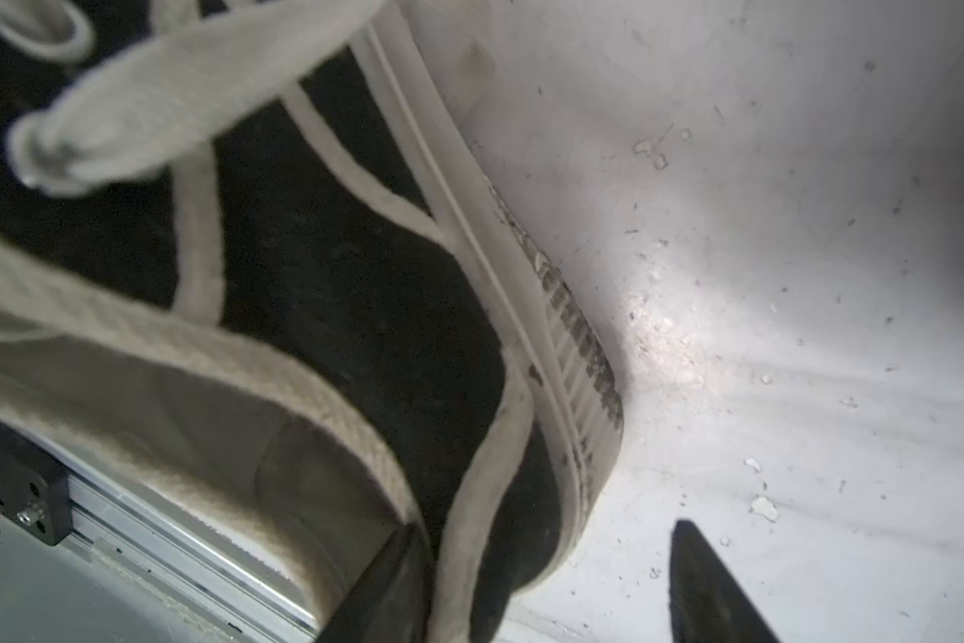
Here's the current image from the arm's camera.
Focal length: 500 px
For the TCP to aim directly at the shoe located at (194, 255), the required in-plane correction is 5.0 cm left and 5.8 cm up.
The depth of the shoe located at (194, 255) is 7.1 cm.
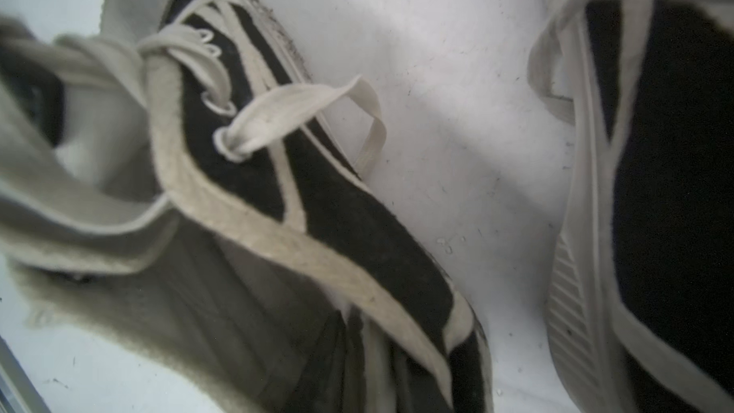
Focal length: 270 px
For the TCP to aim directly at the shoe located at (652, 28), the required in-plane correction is 7.1 cm right and 8.7 cm up.
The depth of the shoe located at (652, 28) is 6.7 cm.
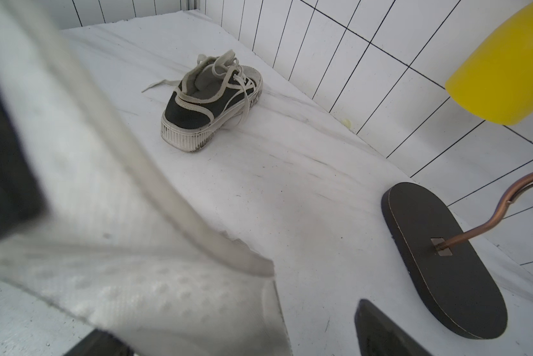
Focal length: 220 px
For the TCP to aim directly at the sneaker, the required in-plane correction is 5.9 cm left and 5.6 cm up.
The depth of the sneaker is 32.6 cm.
